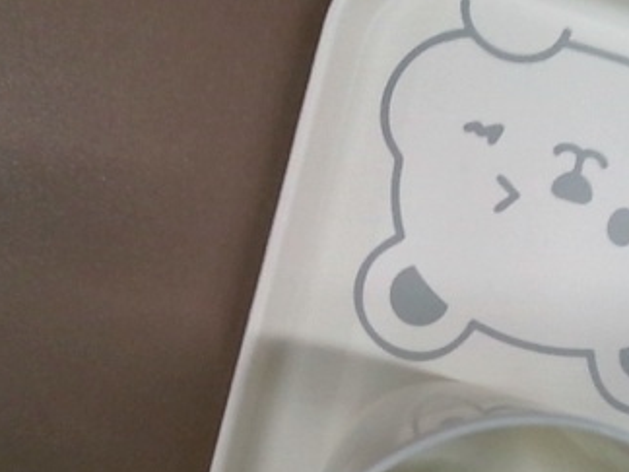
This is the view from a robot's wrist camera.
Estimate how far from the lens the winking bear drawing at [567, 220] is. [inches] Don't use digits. Seven inches.
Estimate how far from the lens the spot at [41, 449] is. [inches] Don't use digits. Seven inches.
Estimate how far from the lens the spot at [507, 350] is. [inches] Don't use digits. Seven inches.
